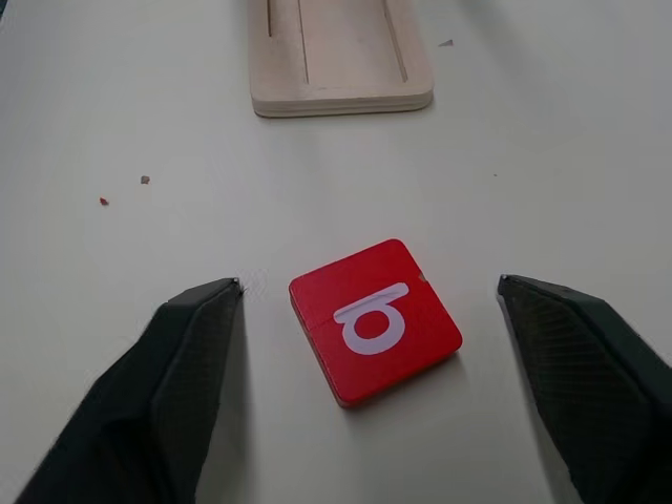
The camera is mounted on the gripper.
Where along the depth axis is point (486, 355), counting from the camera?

It's 3.9 inches away.

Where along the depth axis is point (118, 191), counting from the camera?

It's 4.7 inches away.

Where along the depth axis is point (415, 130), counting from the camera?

It's 5.5 inches away.

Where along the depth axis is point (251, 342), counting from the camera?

It's 3.9 inches away.

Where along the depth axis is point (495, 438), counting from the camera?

It's 3.6 inches away.

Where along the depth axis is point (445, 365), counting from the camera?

It's 3.9 inches away.

